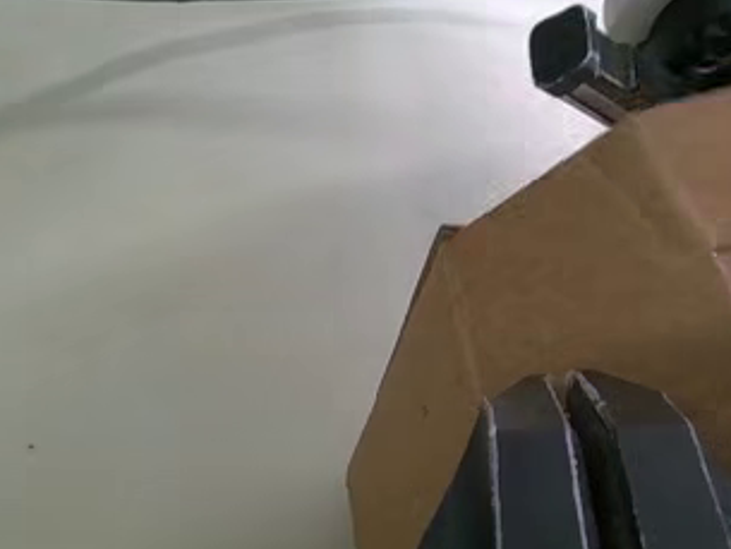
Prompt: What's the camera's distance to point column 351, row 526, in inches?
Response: I'd estimate 7in.

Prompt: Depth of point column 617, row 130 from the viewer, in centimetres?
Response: It's about 12cm away.

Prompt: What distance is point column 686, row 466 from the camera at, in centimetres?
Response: Depth: 7cm.

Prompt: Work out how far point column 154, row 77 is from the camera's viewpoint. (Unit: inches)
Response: 10in.

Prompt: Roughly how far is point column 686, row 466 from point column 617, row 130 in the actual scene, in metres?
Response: I get 0.06m.

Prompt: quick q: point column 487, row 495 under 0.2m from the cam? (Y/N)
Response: Y

